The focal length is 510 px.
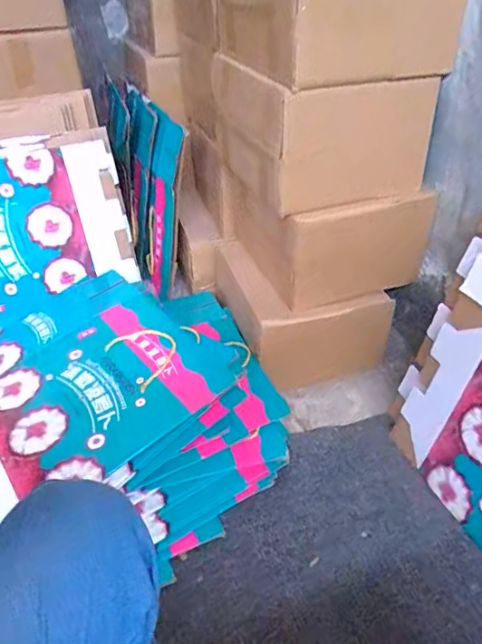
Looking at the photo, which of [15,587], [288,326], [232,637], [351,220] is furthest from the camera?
[288,326]

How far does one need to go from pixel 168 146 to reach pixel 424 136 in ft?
1.905

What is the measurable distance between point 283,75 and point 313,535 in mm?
758

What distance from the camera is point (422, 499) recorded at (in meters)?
0.904

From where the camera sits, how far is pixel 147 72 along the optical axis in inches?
50.66

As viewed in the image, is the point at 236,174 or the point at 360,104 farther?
the point at 236,174

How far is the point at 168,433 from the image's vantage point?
0.787 m

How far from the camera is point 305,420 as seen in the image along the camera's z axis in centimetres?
107.7

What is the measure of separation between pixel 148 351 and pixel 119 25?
100.5cm

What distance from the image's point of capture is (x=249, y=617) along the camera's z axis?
0.752 m

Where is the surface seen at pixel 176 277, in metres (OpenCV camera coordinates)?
(-0.170, -0.118, 1.342)

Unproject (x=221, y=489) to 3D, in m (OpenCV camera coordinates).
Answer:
(-0.033, 0.283, 0.865)

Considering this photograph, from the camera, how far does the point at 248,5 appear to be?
0.903 metres

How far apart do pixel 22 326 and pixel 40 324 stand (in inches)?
1.66

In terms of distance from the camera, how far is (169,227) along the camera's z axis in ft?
4.161

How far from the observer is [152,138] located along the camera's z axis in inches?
46.45

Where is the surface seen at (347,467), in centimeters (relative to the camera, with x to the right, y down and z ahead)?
(19.9, 27.2, 95.7)

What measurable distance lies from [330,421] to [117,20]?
3.873ft

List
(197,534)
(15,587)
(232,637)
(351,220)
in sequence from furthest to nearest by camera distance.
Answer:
(351,220) > (197,534) > (232,637) > (15,587)

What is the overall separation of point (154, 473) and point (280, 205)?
1.640 ft

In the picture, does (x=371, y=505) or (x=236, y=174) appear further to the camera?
(x=236, y=174)

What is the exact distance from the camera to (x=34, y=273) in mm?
1142
